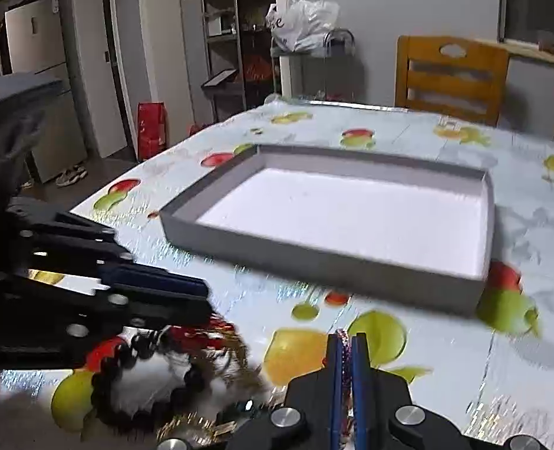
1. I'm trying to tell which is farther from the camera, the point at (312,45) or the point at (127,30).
The point at (127,30).
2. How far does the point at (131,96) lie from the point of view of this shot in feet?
About 8.3 ft.
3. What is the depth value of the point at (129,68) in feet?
About 7.8 ft.
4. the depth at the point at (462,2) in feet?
About 3.4 ft.
